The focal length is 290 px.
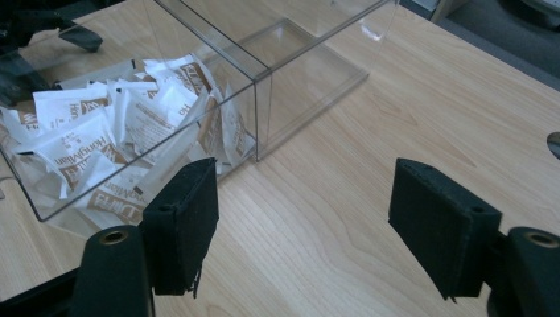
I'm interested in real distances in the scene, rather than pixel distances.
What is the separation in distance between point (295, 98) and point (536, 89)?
1.092ft

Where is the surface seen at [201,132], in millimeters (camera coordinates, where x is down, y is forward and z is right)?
(-20, 222, -60)

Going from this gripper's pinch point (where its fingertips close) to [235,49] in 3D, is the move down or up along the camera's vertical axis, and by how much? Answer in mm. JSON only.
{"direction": "up", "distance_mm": 87}

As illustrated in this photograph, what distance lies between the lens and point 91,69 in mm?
270

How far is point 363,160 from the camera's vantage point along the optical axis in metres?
0.294

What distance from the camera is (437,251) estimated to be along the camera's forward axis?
0.249ft

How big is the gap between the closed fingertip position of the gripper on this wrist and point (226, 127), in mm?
147

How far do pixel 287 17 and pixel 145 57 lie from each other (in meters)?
0.207

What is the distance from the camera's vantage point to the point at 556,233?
0.264 meters

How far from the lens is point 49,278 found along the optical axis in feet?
0.739

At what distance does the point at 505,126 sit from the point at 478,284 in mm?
341

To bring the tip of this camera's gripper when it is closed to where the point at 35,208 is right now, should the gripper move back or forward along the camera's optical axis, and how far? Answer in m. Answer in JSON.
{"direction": "forward", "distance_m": 0.042}

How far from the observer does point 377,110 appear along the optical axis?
1.085 ft

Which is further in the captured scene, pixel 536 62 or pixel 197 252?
pixel 536 62

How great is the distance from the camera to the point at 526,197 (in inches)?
11.07

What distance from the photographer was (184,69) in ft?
0.892

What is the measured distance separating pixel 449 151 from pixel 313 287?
20.5 cm

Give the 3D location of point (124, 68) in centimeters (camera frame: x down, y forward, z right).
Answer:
(-8.7, 27.5, -14.9)

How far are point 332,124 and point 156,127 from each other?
18.0 centimetres

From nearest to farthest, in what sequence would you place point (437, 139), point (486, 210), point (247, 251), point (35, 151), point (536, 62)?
point (486, 210), point (35, 151), point (247, 251), point (437, 139), point (536, 62)

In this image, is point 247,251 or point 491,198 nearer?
point 247,251

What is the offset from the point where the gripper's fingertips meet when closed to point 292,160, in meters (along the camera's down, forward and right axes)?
(-0.004, 0.178, 0.004)

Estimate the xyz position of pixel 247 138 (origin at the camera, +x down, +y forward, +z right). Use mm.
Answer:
(-19, 264, -29)

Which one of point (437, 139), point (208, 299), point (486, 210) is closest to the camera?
point (486, 210)

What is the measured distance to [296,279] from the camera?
0.232 meters

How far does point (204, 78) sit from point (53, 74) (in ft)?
0.447
